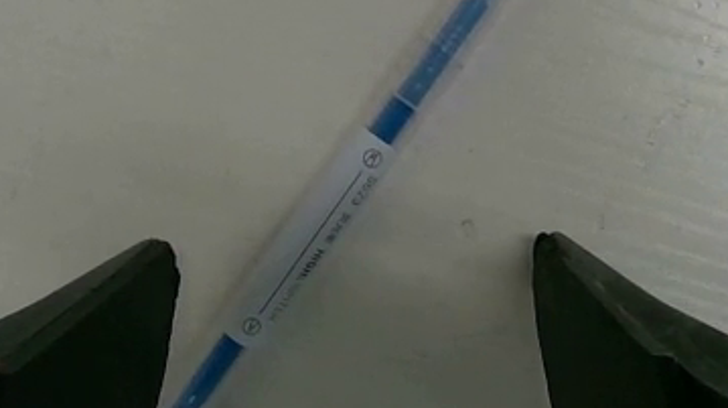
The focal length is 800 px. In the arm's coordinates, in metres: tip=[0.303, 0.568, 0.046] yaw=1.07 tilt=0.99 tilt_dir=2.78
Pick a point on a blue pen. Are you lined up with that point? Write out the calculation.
Blue pen: pixel (357, 165)
Spot straight below the gripper: (362, 252)
Offset right in the image ≈ 0.000 m
Offset up in the image ≈ 0.017 m
Image right, in the arm's axes = (cos(yaw), sin(yaw)) = (cos(1.07), sin(1.07)) = (0.480, 0.877)
Image up, in the arm's axes = (-sin(yaw), cos(yaw)) = (-0.877, 0.480)
Move = offset right · image right + offset up · image up = 0.000 · (0.480, 0.877) + 0.017 · (-0.877, 0.480) = (-0.015, 0.008) m
Goal = tip + move = (0.303, 0.568) + (-0.015, 0.008) = (0.288, 0.576) m
Distance to move = √((-0.015)² + 0.008²) = 0.017 m
Lined up (within 0.02 m)? 0.017 < 0.02, so yes
